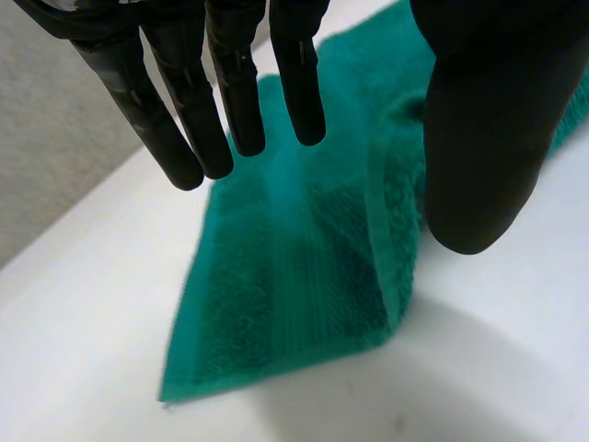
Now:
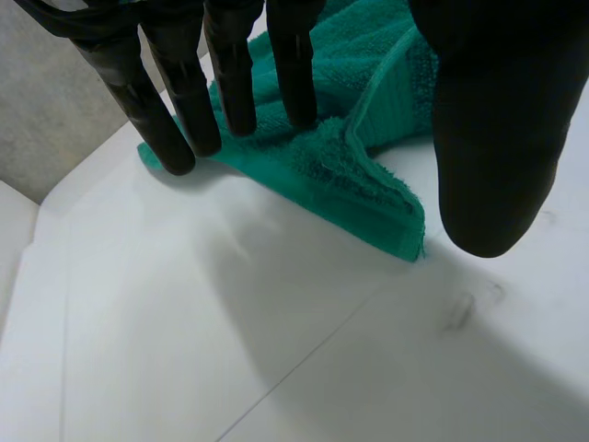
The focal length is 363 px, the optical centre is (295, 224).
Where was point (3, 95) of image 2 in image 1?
out of view
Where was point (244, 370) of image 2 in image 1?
out of view
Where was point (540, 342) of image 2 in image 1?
out of view
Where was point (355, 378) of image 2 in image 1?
out of view
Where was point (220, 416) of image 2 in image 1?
out of view
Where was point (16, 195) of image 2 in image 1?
out of view
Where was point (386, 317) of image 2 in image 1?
out of view
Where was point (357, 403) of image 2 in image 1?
out of view
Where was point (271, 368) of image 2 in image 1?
out of view
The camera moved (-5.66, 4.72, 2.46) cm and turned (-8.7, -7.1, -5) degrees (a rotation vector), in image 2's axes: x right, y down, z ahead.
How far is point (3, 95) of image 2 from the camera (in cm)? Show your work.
Match in image 1: out of view, so can't triangulate
Estimated depth ≈ 47.9 cm
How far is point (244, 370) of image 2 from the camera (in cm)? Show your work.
Match in image 1: out of view, so can't triangulate
Estimated depth ≈ 16.2 cm
